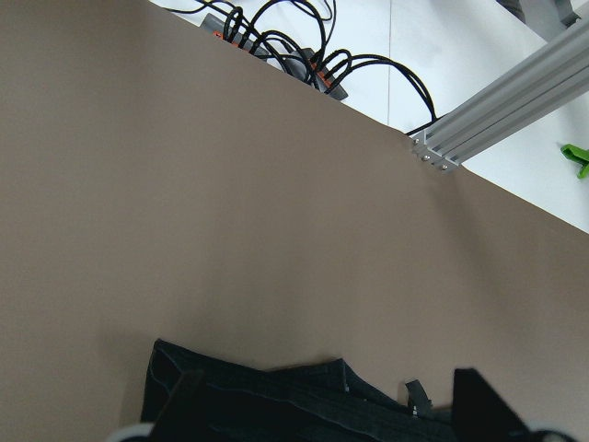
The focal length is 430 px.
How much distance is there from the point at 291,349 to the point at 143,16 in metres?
0.36

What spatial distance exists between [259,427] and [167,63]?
348 mm

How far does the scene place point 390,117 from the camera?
0.68 m

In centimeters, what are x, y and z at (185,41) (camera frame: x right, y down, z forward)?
(-11.6, -19.2, 45.4)

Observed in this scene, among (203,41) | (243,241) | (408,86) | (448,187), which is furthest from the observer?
(408,86)

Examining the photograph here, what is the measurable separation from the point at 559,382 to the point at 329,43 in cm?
57.9

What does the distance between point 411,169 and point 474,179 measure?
121 millimetres

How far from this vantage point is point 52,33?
0.38 m

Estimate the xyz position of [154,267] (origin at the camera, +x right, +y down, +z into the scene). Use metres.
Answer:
(-0.110, 0.034, 0.333)

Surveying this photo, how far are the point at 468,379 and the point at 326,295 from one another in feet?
0.90

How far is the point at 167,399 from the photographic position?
11.76 inches

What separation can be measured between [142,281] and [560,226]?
64.9cm

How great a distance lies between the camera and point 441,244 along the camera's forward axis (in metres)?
0.53

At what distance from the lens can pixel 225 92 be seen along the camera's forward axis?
1.484 feet

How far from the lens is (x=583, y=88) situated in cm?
42.2

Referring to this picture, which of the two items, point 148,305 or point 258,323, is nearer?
point 148,305

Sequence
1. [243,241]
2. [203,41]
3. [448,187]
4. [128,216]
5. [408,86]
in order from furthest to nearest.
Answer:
1. [408,86]
2. [448,187]
3. [203,41]
4. [243,241]
5. [128,216]

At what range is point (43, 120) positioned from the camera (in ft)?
1.11

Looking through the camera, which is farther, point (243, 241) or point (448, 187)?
point (448, 187)

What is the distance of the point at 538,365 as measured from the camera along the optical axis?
539 mm

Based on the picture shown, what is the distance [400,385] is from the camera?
414 millimetres

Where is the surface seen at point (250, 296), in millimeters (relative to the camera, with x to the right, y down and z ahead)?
(-38, 62, 367)

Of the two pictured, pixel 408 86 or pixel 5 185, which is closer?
pixel 5 185
